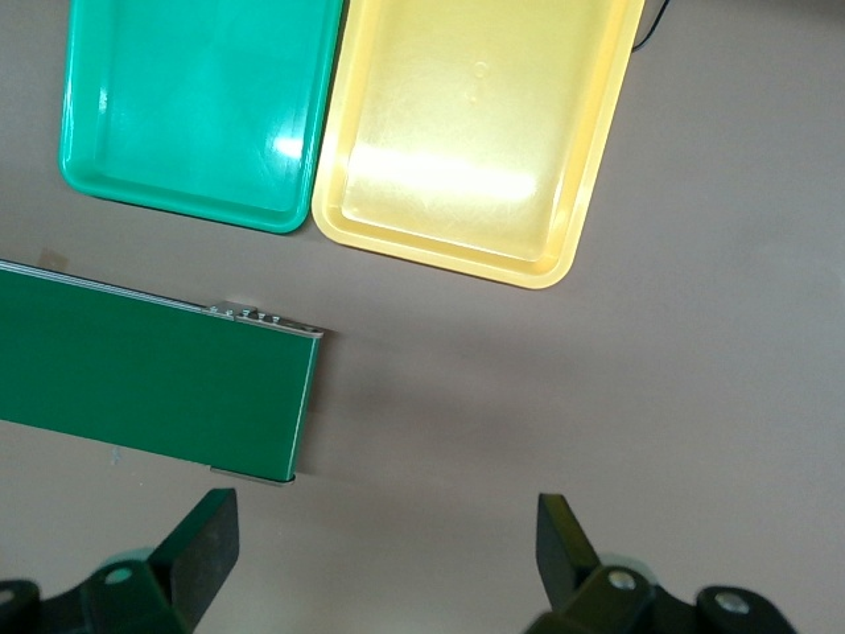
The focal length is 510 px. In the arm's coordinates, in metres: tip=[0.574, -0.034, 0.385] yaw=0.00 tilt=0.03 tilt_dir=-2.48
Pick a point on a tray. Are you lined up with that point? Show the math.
Tray: pixel (470, 108)
Going straight down, the gripper lands at: (419, 327)
Error right in the image ≈ 0.054 m
Error up in the image ≈ 0.222 m
Image right, in the arm's axes = (cos(yaw), sin(yaw)) = (cos(0.00), sin(0.00)) = (1.000, 0.000)
Image up, in the arm's axes = (-sin(yaw), cos(yaw)) = (0.000, 1.000)
Move = error right * image right + error up * image up = 0.054 * (1.000, 0.000) + 0.222 * (0.000, 1.000) = (0.054, 0.222) m
Goal = tip + move = (0.574, -0.034) + (0.054, 0.222) = (0.628, 0.188) m
Length of the move = sqrt(0.054^2 + 0.222^2) = 0.228 m
Lined up (within 0.02 m)? 0.228 >= 0.02, so no
